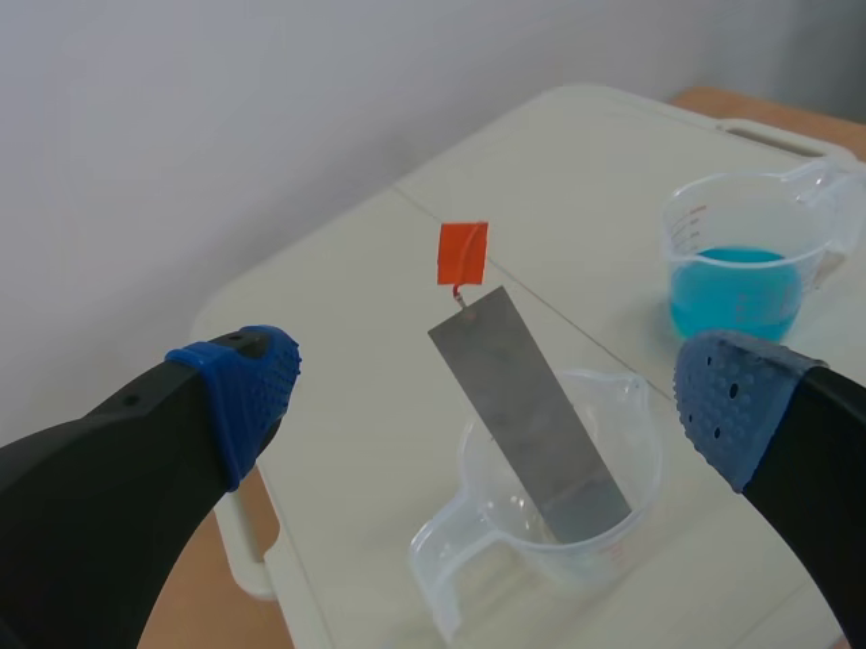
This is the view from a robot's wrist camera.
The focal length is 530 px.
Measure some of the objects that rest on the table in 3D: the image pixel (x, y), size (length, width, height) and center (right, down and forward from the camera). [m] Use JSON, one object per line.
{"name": "clear plastic measuring cup", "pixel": [490, 506], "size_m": [0.130, 0.083, 0.085], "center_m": [0.054, 0.093, 0.272]}

